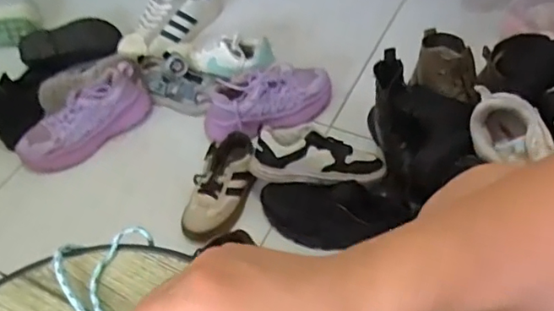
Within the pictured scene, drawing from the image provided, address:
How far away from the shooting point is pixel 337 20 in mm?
1457

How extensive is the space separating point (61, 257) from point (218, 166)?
521 mm

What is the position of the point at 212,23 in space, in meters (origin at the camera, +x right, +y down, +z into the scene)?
(-0.148, -0.303, 1.252)

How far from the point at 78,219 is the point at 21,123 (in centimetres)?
26.3

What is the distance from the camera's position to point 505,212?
1.033 feet

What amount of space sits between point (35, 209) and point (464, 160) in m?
0.718

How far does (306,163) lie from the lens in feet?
2.862

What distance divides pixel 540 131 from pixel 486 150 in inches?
2.75

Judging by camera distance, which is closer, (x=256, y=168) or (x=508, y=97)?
(x=508, y=97)

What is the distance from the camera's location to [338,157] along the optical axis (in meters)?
0.877

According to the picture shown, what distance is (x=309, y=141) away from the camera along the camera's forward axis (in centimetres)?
86.9

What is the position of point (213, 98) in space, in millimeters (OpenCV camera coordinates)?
(-113, -101, 971)

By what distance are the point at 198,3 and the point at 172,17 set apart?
0.216ft

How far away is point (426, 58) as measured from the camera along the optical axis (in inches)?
38.60

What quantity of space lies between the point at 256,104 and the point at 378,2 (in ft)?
1.780

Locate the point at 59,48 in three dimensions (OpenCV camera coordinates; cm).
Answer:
(-46.0, -22.6, 115.5)

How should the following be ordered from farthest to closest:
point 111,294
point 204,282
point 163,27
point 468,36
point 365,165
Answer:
point 468,36 > point 163,27 > point 365,165 > point 111,294 > point 204,282

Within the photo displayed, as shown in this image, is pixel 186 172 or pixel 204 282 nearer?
pixel 204 282

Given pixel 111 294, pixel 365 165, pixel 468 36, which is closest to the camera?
pixel 111 294

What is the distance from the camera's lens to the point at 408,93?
35.99 inches

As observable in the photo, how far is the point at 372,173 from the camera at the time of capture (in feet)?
2.895

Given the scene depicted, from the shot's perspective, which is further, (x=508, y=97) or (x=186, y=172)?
(x=186, y=172)

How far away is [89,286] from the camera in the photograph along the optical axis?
15.61 inches
